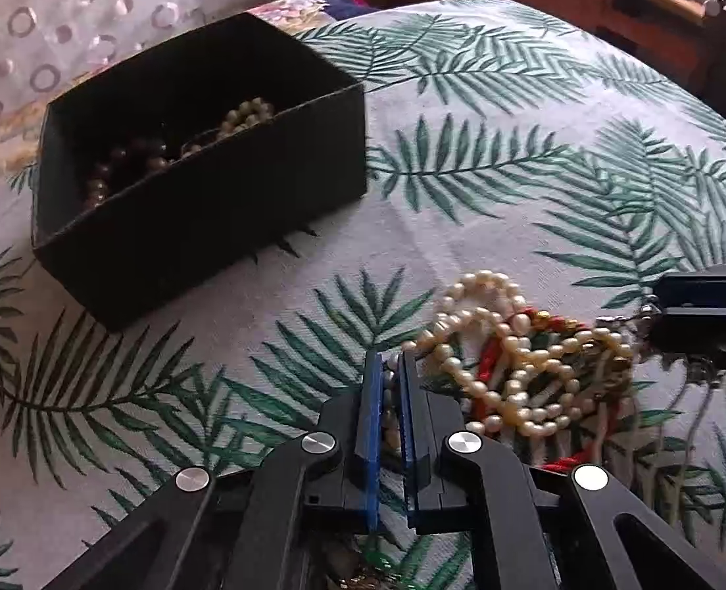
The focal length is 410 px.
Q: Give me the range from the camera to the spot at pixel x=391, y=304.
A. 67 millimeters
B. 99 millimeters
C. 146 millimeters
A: C
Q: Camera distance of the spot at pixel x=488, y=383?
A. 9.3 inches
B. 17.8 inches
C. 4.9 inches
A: C
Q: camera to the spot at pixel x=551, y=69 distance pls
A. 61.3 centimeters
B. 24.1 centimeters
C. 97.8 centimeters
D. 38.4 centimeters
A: B
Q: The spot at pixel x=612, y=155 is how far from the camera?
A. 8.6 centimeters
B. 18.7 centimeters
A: B
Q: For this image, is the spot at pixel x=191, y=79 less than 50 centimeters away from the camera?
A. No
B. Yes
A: B
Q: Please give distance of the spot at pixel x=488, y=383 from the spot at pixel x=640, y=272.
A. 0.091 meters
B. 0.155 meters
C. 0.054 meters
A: A
